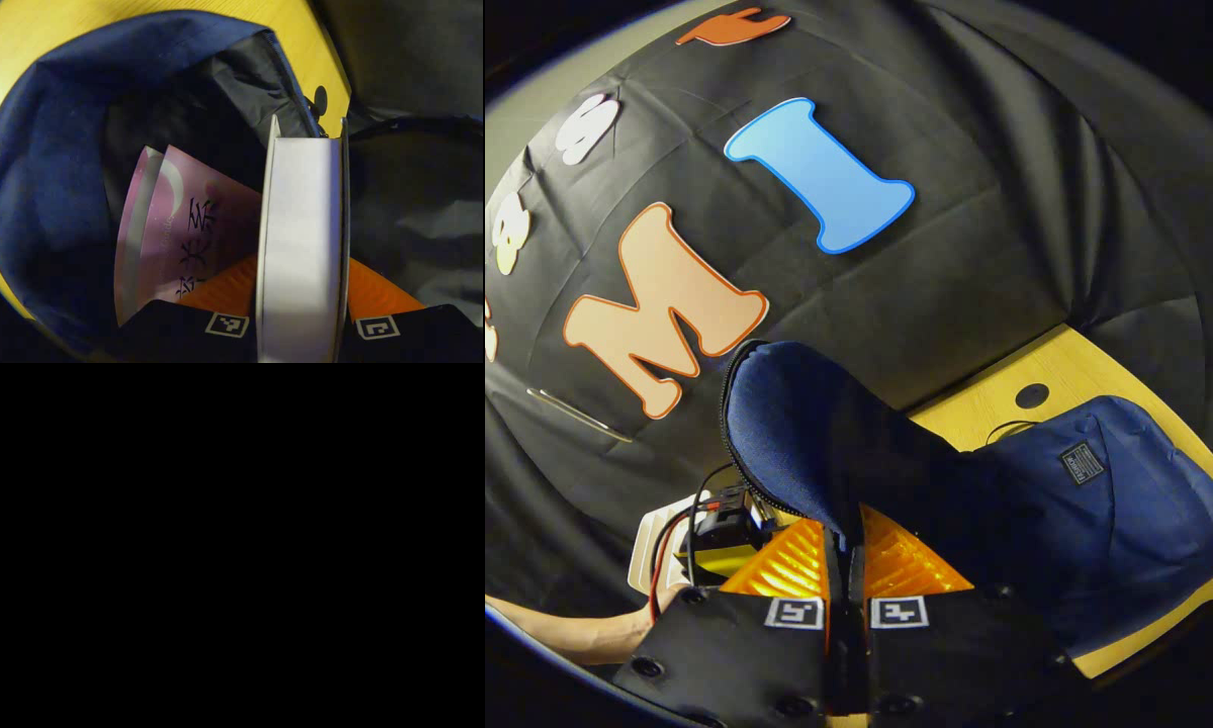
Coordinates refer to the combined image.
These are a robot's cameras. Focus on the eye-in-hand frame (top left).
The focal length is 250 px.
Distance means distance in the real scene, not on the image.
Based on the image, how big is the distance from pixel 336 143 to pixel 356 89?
16.38 inches

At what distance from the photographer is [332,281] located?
91mm

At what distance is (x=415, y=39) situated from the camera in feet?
0.702

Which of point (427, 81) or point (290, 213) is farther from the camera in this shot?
point (427, 81)

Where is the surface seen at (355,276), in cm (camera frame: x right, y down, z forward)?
(5.2, 5.6, 10.2)

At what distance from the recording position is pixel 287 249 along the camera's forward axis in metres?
0.104

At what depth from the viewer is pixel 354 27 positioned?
262 mm

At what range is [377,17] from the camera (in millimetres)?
216

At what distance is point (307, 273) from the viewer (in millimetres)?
97

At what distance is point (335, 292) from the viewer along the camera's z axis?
0.290 ft

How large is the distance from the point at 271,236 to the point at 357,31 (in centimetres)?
36.2

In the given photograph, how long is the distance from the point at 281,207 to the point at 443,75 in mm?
384

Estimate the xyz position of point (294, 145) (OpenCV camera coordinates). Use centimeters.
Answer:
(2.8, -2.1, 12.2)

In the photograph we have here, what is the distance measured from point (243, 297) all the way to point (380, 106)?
51.0 centimetres

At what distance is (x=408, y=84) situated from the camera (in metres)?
0.320

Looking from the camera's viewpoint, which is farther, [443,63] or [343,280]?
[443,63]

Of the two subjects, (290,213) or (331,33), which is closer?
(290,213)
